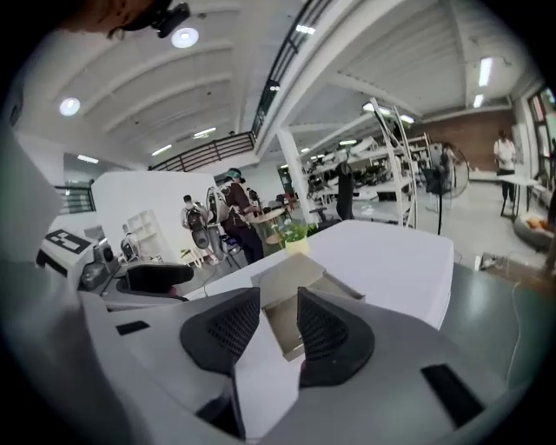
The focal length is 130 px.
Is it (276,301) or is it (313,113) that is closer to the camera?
(276,301)

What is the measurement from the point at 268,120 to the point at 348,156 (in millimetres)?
2100

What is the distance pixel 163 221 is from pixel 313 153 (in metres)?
3.985

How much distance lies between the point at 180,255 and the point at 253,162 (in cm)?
396.1

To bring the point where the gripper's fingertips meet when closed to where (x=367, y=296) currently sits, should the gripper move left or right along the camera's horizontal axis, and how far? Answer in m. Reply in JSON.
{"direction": "right", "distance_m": 0.248}

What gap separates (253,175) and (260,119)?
2.360 meters

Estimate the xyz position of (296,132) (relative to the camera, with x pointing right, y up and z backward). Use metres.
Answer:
(0.467, 2.506, -3.148)

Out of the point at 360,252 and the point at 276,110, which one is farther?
the point at 276,110

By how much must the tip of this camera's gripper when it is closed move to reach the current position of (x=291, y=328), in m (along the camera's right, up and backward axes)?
(0.037, -0.213, -0.178)

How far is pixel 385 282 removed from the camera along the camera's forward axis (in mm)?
304

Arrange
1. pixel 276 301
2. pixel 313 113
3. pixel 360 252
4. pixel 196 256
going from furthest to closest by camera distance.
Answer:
pixel 196 256 > pixel 313 113 > pixel 360 252 > pixel 276 301

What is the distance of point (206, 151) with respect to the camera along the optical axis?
4071 millimetres

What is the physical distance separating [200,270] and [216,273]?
69.2 cm

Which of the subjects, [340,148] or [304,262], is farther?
[340,148]

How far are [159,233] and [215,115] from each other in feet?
19.297

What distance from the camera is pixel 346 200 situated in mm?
1234

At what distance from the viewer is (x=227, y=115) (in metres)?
5.205

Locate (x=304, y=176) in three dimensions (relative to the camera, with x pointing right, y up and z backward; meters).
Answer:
(0.515, 0.998, -2.599)

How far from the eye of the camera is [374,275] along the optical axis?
346 millimetres

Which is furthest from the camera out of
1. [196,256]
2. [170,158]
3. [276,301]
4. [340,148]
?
[170,158]

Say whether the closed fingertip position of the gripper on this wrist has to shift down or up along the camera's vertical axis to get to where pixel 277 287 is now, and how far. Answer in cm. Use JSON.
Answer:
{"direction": "down", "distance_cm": 15.2}

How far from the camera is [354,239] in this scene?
1.921 ft

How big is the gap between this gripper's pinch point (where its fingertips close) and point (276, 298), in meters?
0.302

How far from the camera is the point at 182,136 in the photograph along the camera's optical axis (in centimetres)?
510.8

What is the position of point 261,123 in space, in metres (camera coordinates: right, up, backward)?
(-0.587, 3.188, -3.556)

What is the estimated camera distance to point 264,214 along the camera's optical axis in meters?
2.180

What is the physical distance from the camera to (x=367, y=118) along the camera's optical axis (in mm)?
1037
